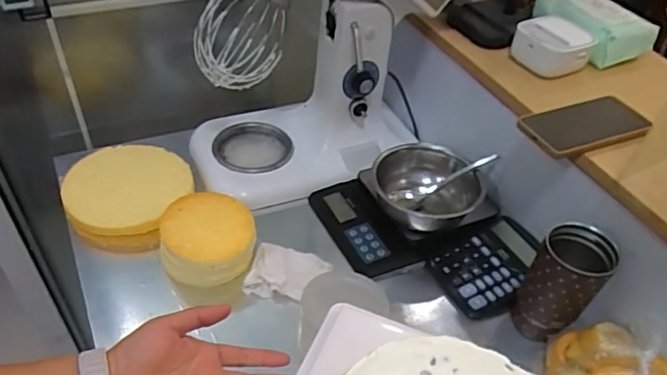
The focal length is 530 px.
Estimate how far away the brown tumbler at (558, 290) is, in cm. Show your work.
Edge pixels: (600, 230), (519, 333)
True size ≈ 16.2 cm
Size in the image = √((600 - 519)² + (333 - 230)²) = 131 px
Distance from the camera = focal length · true size / size in the image = 530 · 16.2 / 131 = 65.5 cm
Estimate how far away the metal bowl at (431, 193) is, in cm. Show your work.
Edge pixels: (366, 185), (485, 185)
True size ≈ 17.1 cm
Size in the image = 485 - 366 = 119 px
Distance from the camera = focal length · true size / size in the image = 530 · 17.1 / 119 = 76.2 cm
